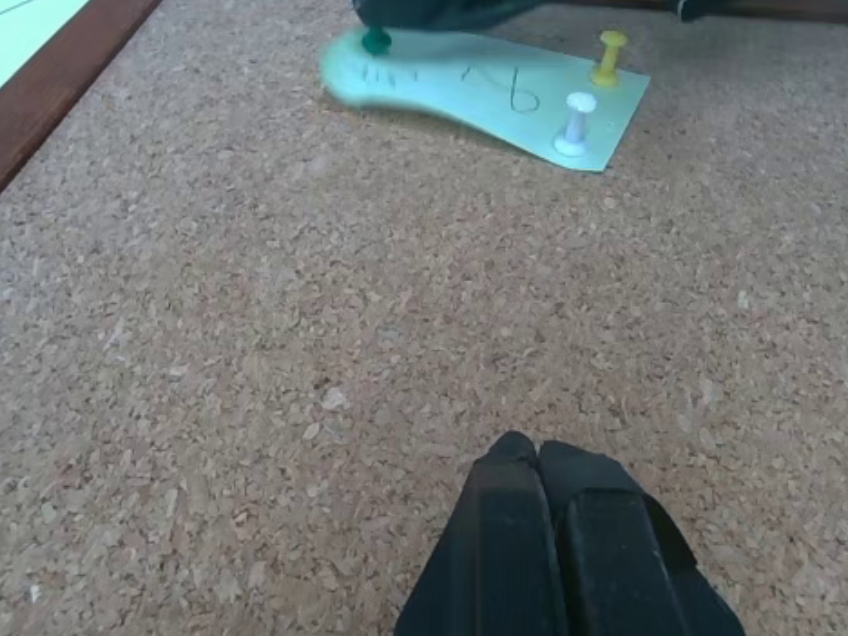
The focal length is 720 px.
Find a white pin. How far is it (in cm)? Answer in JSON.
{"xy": [571, 142], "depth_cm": 16.1}
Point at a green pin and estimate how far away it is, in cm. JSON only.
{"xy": [377, 38], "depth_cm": 18.4}
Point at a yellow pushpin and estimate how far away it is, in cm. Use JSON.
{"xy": [615, 38], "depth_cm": 17.5}
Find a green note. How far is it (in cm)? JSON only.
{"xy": [502, 87], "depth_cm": 17.8}
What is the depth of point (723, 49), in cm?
19.8
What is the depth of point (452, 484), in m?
0.106
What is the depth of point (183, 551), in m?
0.098
